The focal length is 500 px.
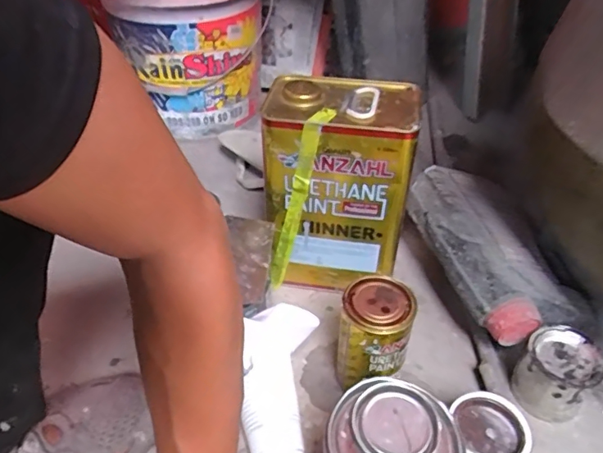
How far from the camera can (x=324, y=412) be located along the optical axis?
0.540m

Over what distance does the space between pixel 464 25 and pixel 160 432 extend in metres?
0.945

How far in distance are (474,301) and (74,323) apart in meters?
0.477

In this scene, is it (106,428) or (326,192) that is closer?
(106,428)

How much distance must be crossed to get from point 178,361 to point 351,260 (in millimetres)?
344

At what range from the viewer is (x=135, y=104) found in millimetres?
253

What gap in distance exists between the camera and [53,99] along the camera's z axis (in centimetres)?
20.3

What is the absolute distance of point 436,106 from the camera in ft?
3.517

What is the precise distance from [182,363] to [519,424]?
32.9 cm

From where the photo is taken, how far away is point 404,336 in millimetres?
479

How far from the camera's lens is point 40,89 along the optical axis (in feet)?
0.642

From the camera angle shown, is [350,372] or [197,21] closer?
[350,372]

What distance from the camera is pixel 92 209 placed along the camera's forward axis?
23.2cm

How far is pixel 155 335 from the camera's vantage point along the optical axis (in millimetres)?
301

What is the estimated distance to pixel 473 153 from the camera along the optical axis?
2.814 ft

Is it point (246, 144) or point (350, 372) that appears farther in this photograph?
point (246, 144)

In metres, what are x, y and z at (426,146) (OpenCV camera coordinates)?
(0.225, -0.144, 0.907)

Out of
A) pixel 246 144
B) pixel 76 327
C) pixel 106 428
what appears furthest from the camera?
pixel 246 144

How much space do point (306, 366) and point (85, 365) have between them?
25.4 cm

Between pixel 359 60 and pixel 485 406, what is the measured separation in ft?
1.891

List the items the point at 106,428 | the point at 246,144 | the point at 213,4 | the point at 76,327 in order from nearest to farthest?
the point at 106,428
the point at 76,327
the point at 213,4
the point at 246,144

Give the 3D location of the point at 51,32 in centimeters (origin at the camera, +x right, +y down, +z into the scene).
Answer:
(-9.9, -7.6, 19.8)

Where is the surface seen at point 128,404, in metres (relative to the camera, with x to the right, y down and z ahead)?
(-0.171, 0.175, 0.497)
